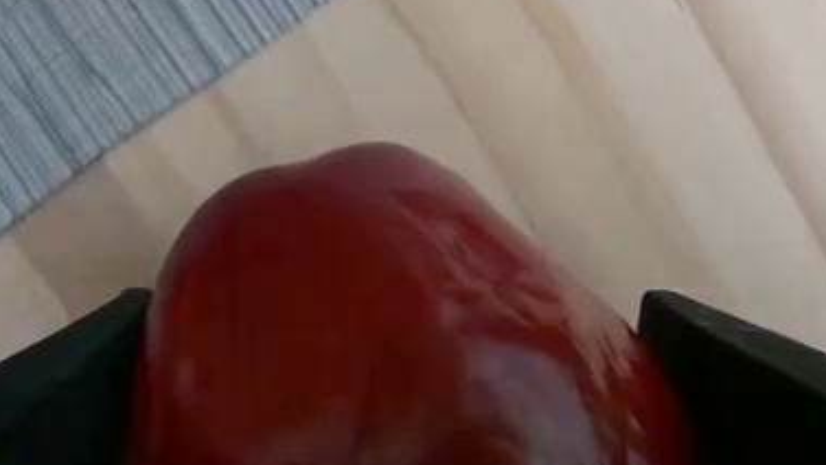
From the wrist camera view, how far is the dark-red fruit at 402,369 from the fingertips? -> approx. 3.5 centimetres
